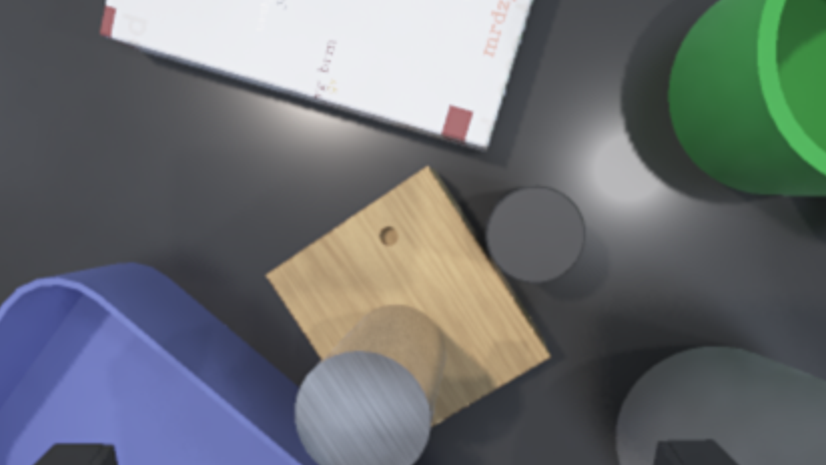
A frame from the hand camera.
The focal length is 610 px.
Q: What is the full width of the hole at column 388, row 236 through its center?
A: 0.6 centimetres
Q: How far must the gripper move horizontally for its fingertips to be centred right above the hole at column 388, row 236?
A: 3.5 centimetres
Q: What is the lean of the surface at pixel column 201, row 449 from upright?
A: 90 degrees
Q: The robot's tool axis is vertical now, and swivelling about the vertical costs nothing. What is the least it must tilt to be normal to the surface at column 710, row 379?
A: 86 degrees
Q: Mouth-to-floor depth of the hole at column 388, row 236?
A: 0.4 centimetres
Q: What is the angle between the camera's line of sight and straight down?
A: 8 degrees
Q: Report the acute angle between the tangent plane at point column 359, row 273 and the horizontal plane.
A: 0 degrees
